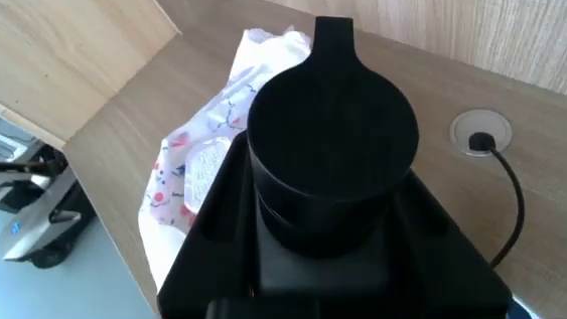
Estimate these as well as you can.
Input: What depth would a depth sensor at the camera report for the point at x=377, y=9?
Output: 0.437 metres
Input: Which object, the point at x=508, y=55 or the point at x=363, y=12, has more distance to the camera?
Output: The point at x=363, y=12
Input: Does the point at x=89, y=31 lie farther from the camera than the point at x=555, y=146?
Output: Yes
Input: How far is the point at x=194, y=171 from where the picture was taken?
Output: 0.371 metres
Input: Estimate the camera's range to the point at x=103, y=15.
Output: 0.577 metres
Input: Between the point at x=508, y=55 and the point at x=555, y=146, how far is it?
Output: 0.108 metres
Input: Between the point at x=194, y=171 and the point at x=363, y=12, what's the distance?
Output: 0.321 metres
